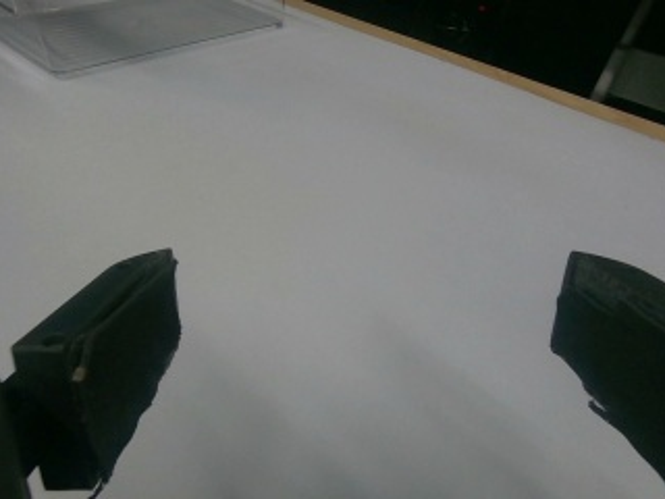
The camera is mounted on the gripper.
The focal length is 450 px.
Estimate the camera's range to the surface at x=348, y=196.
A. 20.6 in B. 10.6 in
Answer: B
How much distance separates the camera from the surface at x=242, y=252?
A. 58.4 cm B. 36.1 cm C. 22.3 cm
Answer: C
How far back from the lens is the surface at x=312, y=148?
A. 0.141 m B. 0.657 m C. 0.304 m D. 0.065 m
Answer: C
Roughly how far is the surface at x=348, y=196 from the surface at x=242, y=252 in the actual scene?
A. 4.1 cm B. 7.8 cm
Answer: B
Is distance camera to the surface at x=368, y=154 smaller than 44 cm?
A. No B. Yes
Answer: B
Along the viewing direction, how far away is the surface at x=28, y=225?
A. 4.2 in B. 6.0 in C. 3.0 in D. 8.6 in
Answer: D
